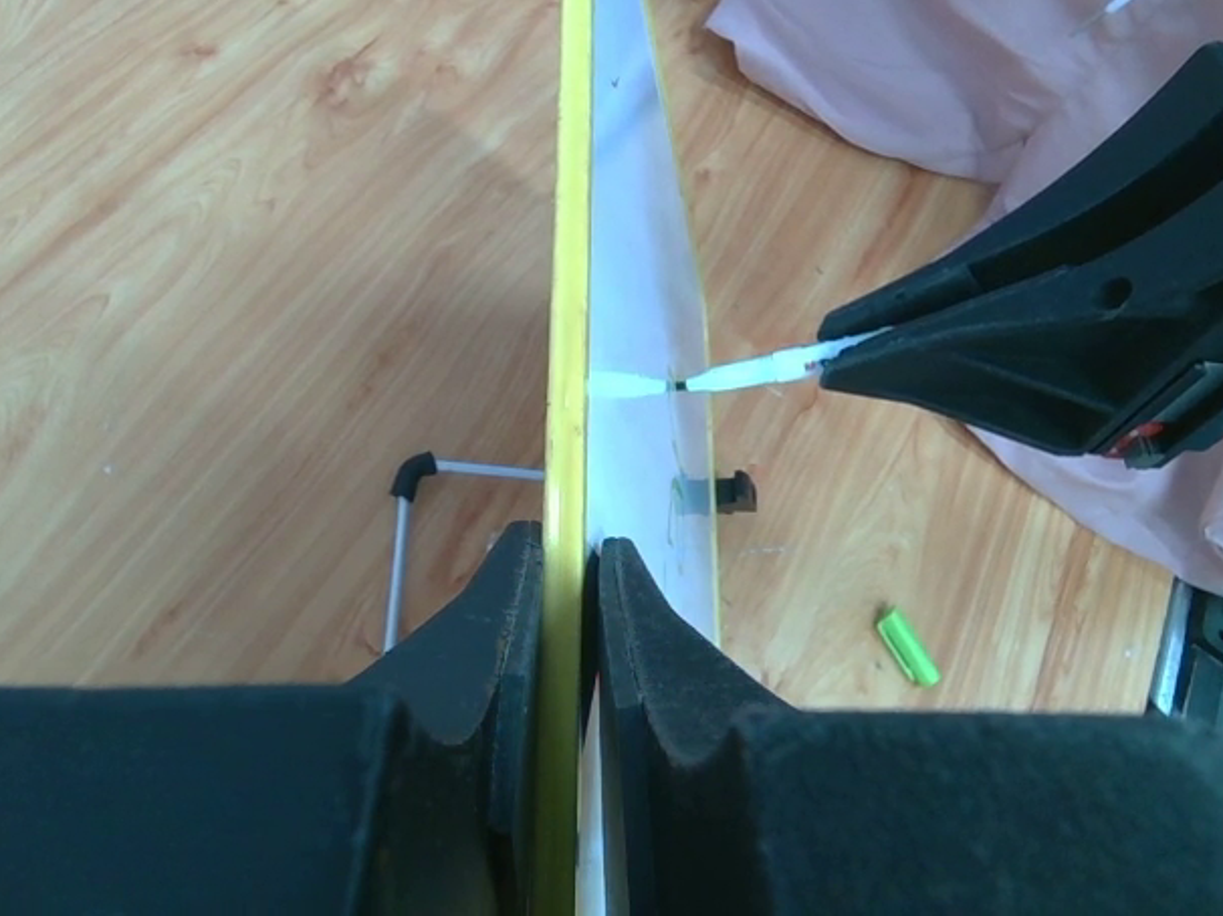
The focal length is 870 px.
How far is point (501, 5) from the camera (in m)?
0.510
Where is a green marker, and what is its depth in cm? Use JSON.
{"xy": [895, 628], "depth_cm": 43.5}
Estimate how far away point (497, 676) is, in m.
0.083
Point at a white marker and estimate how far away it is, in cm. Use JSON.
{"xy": [788, 366], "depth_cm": 26.8}
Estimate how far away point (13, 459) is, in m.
0.347
